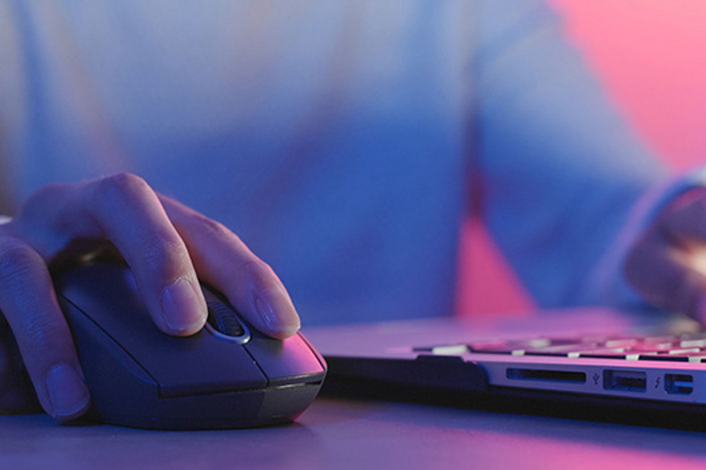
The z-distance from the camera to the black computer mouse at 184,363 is 36.1 centimetres.
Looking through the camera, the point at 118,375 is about 36.9 centimetres away.
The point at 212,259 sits 39.5 centimetres from the camera.
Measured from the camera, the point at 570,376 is 36.9 centimetres away.
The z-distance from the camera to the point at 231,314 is 38.1 centimetres.
